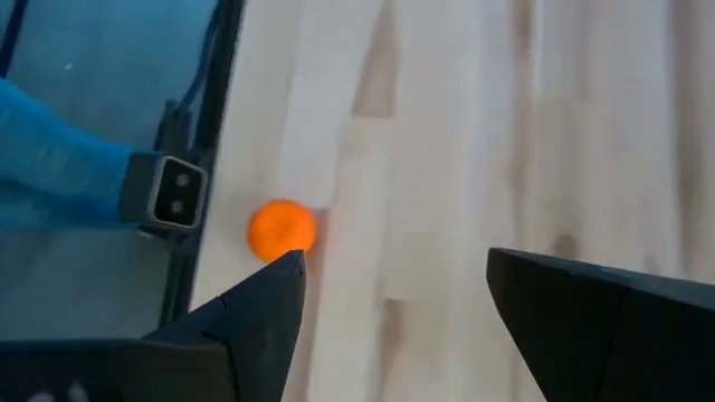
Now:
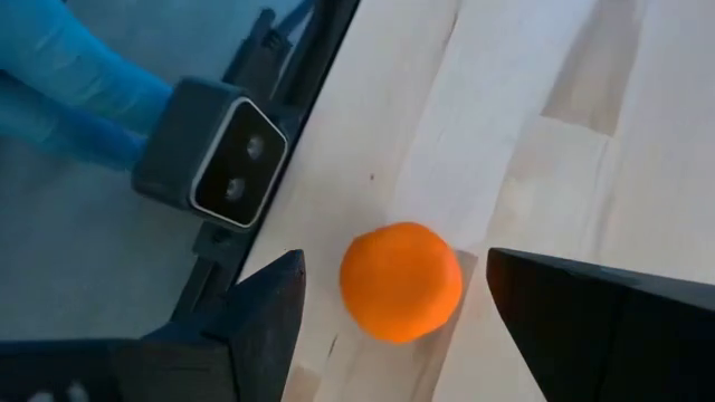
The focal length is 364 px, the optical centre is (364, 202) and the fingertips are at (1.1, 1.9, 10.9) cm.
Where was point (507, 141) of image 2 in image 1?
[333, 137]
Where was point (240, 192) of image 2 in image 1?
[182, 208]
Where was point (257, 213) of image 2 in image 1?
[197, 218]
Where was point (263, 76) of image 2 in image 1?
[178, 139]
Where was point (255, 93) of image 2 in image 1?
[175, 150]
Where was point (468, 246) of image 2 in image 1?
[324, 204]
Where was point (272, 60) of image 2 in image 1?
[180, 127]
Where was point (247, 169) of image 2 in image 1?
[181, 194]
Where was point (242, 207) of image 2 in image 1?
[185, 215]
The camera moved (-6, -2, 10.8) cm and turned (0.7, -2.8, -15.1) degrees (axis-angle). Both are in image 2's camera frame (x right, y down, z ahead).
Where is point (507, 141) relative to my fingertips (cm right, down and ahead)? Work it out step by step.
Same point in image 1: (333, 137)
Lens distortion: small
Corrected for the turn = (333, 137) rotated by (-0.7, 2.8, 15.1) degrees = (368, 138)
Parallax in x = 368 - 507 = -139 px
Pixels from centre = 368 - 364 = 4 px
Depth = (focal length × move right - pixels from centre × move ahead) / parallax = (364 × (-6) - 4 × 10.8) / (-139) = (-2184 - 43.2) / (-139) = -2227.2 / (-139) = 16.0 cm
Right of the camera = (x - centre x) × depth / focal length = (507 - 364) × 16.0 / 364 = 6.3 cm
Down from the camera = (y - centre y) × depth / focal length = (141 - 202) × 16.0 / 364 = -2.7 cm
From the fingertips = (right, down, depth) - fingertips = (6.3, -2.7, 16.0) - (1.1, 1.9, 10.9) = (5.2, -4.6, 5.1) cm
Between the fingers? no
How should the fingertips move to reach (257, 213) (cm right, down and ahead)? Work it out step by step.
Same point in image 1: (197, 218)
Lens distortion: small
Corrected for the turn = (197, 218) rotated by (-0.7, 2.8, 15.1) degrees = (219, 181)
Parallax in x = 219 - 257 = -38 px
Pixels from centre = 219 - 364 = -145 px
Depth = (focal length × move right - pixels from centre × move ahead) / parallax = (364 × (-6) - (-145) × 10.8) / (-38) = (-2184 - (-1566)) / (-38) = -618 / (-38) = 16.3 cm
Right of the camera = (x - centre x) × depth / focal length = (257 - 364) × 16.3 / 364 = -4.8 cm
Down from the camera = (y - centre y) × depth / focal length = (213 - 202) × 16.3 / 364 = 0.5 cm
From the fingertips = (right, down, depth) - fingertips = (-4.8, 0.5, 16.3) - (1.1, 1.9, 10.9) = (-5.9, -1.4, 5.4) cm
Between the fingers? no
